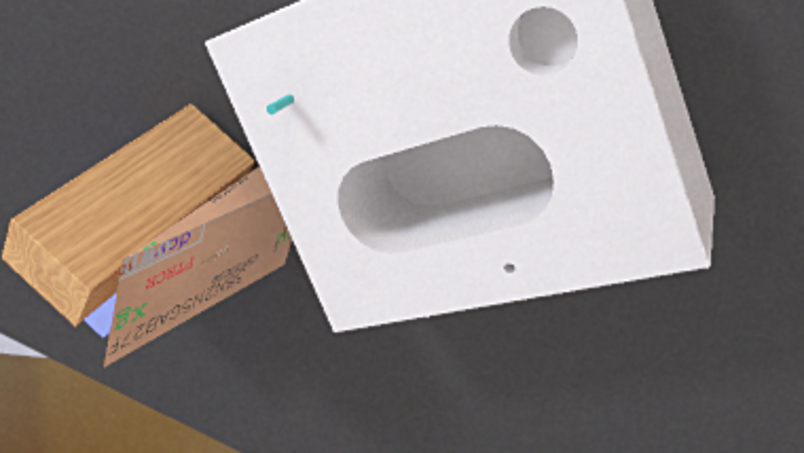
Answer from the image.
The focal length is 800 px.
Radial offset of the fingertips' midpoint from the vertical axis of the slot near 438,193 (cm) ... 5.8 cm
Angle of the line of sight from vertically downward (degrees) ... 33°
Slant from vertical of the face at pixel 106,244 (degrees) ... 12°
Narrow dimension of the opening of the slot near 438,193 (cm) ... 3.8 cm
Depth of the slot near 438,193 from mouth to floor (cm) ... 4.7 cm
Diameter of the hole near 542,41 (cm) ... 2.2 cm
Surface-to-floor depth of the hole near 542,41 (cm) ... 1.3 cm
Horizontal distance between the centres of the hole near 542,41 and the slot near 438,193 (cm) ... 6.7 cm
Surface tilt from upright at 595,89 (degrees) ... 90°
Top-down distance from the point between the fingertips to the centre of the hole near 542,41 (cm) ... 1.7 cm
